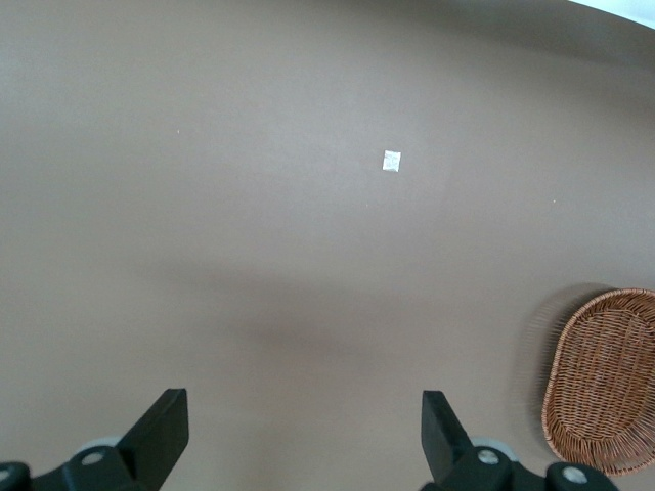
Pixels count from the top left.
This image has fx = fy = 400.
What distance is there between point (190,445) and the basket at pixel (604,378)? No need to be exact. About 0.69 m
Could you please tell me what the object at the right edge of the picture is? A brown wicker basket
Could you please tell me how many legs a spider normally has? A spider normally has eight legs.
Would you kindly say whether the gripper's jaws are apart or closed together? Apart
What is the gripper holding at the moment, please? Nothing
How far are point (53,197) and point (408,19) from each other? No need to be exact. About 0.57 m
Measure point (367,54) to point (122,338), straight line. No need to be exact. About 0.55 m
